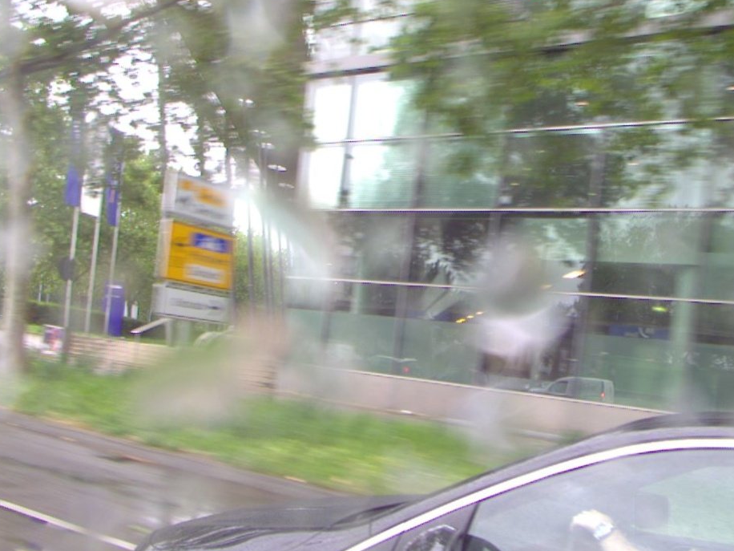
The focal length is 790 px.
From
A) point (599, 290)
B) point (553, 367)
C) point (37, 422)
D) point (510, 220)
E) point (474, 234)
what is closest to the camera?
point (37, 422)

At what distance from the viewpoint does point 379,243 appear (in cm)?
3004

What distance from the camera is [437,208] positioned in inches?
854

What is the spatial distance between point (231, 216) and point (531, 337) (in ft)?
87.7

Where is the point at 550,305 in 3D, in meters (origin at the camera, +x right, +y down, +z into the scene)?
(7.40, 1.12, 31.43)

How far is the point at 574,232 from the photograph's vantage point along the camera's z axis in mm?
27603

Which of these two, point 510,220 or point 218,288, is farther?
point 510,220

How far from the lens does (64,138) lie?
64.5 feet

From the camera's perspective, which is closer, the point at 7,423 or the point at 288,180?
the point at 7,423

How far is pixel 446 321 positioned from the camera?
74.5 m

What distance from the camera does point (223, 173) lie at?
18557mm

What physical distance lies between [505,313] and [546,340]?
535cm

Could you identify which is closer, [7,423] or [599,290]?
[7,423]

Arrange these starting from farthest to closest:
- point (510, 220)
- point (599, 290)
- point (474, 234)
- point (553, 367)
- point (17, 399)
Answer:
point (553, 367), point (474, 234), point (510, 220), point (599, 290), point (17, 399)

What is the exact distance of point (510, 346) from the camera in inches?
1507

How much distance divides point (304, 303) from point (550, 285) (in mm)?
7668

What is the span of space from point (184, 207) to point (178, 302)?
1.48 meters

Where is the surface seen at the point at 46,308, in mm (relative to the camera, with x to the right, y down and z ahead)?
(-13640, 1432, 35246)

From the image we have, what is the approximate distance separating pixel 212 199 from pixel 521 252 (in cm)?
1664

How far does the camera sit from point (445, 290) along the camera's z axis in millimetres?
21188

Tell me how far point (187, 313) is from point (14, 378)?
4708mm

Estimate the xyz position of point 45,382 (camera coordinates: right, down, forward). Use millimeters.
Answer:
(-6243, 2022, 15847)

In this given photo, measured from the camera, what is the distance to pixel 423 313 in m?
75.6
